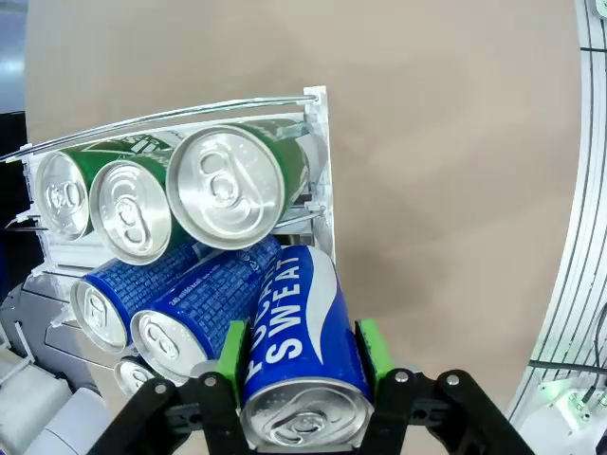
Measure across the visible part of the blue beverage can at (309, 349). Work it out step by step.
Real size ≈ 4.2 cm
Edge pixels: (250, 349), (357, 349)
Size in the image = 357 - 250 = 107 px
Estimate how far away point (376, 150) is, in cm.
25.7
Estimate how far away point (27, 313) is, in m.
1.798
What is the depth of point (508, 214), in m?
0.253
